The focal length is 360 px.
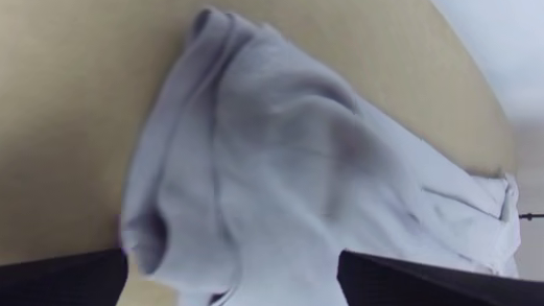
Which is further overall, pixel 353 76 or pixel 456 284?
pixel 353 76

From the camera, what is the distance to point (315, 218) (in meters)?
0.152

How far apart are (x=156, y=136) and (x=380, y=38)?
190mm

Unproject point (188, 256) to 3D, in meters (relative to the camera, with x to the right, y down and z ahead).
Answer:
(-0.028, 0.035, 0.116)

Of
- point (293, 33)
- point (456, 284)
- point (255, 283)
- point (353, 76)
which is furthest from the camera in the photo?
point (353, 76)

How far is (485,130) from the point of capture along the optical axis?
49.7 centimetres

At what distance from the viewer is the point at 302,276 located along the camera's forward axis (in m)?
0.146

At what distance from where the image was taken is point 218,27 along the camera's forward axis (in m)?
0.132

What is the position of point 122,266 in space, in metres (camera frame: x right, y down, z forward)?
(-0.045, 0.034, 0.099)

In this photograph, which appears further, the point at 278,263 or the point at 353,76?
the point at 353,76

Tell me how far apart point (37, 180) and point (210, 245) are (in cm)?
6.2

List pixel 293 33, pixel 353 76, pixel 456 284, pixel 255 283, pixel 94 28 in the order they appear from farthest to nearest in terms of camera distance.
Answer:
pixel 353 76, pixel 293 33, pixel 255 283, pixel 94 28, pixel 456 284

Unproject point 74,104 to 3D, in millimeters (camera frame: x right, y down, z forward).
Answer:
(-60, -15, 99)

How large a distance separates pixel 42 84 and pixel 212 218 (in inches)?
2.88

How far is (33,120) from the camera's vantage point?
0.089m

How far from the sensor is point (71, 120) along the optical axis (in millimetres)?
98

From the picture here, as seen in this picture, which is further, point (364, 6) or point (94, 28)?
point (364, 6)

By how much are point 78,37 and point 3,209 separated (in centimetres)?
5.9

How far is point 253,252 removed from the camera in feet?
0.436

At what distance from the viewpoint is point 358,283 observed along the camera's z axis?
9.5 centimetres

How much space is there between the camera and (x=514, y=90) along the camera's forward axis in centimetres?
70.0

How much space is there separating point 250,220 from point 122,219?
48 millimetres

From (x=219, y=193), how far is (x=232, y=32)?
63mm
